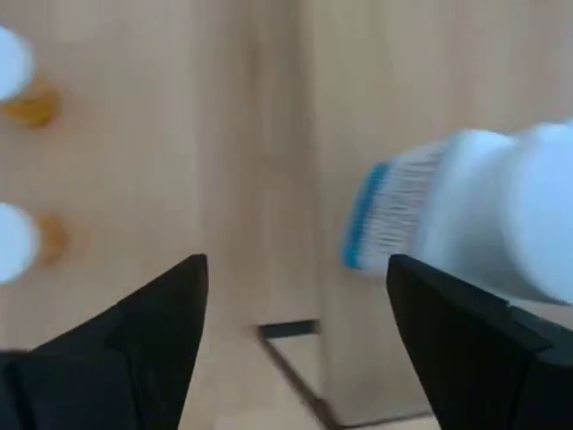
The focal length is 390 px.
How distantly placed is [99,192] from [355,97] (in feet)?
0.652

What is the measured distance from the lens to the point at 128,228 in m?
0.276

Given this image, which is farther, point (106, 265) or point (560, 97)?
point (106, 265)

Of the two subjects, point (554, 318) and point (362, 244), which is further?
point (554, 318)

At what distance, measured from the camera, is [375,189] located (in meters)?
0.154

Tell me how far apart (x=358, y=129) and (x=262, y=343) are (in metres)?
0.195

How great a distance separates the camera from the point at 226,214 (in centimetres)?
29.7

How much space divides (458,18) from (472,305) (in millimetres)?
156

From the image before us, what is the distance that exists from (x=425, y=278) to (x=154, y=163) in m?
0.240

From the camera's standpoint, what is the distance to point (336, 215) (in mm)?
162

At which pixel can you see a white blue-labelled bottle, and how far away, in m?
(506, 215), 0.093 m

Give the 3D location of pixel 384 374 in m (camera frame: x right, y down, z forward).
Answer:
(0.040, 0.066, 0.162)

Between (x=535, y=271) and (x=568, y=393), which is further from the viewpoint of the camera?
(x=535, y=271)

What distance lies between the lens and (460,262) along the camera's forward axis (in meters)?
0.109

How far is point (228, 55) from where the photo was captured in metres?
0.306

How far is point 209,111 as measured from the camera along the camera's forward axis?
299 mm

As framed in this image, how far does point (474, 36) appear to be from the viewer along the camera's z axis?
184 millimetres

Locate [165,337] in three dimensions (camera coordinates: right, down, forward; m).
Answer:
(-0.024, 0.024, 0.075)
